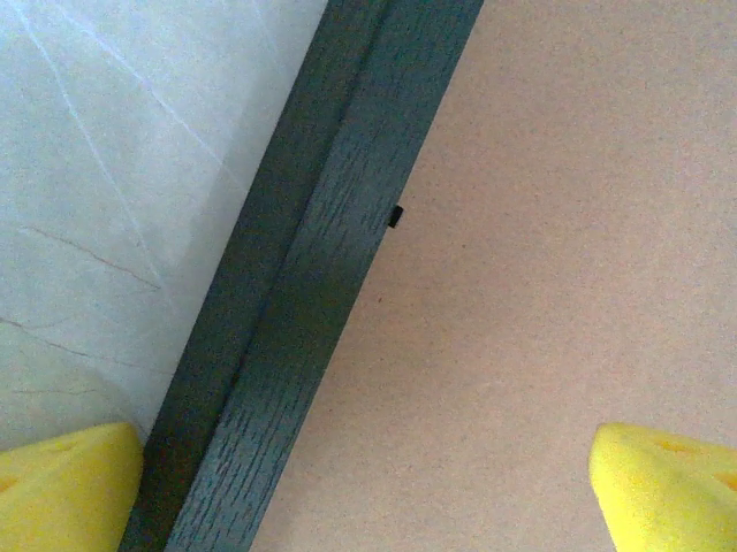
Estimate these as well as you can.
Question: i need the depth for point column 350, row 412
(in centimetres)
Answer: It's 12.5 cm away.

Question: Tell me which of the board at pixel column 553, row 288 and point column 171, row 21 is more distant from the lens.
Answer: Farther: the board at pixel column 553, row 288

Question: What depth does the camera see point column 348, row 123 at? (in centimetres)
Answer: The camera is 7.4 cm from point column 348, row 123.

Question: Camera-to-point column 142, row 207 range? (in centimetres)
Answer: It's roughly 8.3 cm from the lens.

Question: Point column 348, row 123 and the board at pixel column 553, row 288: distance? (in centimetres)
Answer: Roughly 11.8 cm.

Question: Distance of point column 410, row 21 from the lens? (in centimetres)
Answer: 7.5 cm or so.

